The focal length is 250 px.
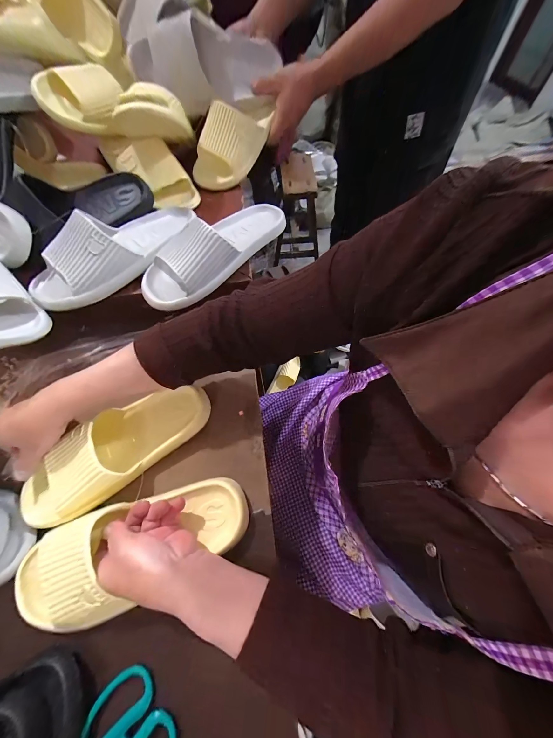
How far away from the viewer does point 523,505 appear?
14.3cm

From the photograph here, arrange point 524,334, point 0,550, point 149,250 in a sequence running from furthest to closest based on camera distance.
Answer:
point 149,250
point 0,550
point 524,334

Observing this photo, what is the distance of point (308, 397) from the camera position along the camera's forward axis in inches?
21.83

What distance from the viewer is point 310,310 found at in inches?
9.13

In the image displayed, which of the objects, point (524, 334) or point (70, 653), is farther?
point (70, 653)

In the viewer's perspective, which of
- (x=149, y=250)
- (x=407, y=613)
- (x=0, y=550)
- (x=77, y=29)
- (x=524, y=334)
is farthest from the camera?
(x=77, y=29)

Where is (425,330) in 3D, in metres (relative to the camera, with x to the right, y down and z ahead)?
(0.102, -0.027, 0.174)

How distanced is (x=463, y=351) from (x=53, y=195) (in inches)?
23.35

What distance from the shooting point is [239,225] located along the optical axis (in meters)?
0.442

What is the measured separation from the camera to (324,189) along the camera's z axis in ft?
5.376

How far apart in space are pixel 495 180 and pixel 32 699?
56.5 centimetres

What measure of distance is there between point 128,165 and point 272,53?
0.317 m

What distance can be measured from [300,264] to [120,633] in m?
1.514

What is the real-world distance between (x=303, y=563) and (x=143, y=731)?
0.903 ft

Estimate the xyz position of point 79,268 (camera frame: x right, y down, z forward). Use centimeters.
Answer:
(-28.6, -14.5, 36.9)

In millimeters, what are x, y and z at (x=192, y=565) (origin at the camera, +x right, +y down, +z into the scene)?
(-80, 186, 241)

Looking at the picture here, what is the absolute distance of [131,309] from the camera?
1.356ft

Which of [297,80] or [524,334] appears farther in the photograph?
[297,80]

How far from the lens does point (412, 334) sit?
180 mm

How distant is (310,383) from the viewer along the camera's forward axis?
1.843 ft

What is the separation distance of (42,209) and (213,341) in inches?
14.77

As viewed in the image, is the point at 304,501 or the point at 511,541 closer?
the point at 511,541

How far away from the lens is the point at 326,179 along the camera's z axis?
1.633 m
